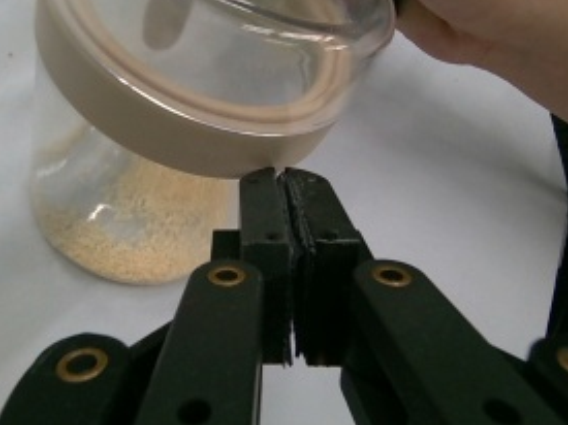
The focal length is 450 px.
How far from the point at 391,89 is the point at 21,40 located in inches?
8.39

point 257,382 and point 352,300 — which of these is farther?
point 352,300

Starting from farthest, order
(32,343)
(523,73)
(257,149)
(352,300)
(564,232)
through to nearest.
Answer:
(564,232) > (523,73) > (32,343) > (257,149) > (352,300)

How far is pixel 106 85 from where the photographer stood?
93 millimetres

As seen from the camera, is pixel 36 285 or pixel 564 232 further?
pixel 564 232

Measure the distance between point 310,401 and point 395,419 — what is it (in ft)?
0.351

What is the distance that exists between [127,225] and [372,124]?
16.1 centimetres

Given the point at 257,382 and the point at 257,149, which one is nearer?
the point at 257,382

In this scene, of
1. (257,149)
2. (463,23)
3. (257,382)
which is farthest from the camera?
(463,23)

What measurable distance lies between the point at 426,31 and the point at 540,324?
161mm

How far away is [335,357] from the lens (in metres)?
0.087

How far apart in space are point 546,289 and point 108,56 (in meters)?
0.264

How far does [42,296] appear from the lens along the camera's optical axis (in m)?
0.140

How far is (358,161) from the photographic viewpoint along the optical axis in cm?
24.5

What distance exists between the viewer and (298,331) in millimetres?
87

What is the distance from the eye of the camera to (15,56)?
17.8cm

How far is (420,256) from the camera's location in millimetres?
232

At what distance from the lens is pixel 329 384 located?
175mm

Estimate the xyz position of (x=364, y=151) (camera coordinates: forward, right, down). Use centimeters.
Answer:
(25.2, 4.4, -3.4)

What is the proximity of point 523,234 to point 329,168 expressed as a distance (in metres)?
0.132

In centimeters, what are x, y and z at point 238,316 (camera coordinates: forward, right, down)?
(6.5, -0.7, 1.5)

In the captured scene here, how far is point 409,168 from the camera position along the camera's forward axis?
10.35 inches

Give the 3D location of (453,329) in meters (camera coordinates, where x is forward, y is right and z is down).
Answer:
(0.064, 0.023, 0.016)
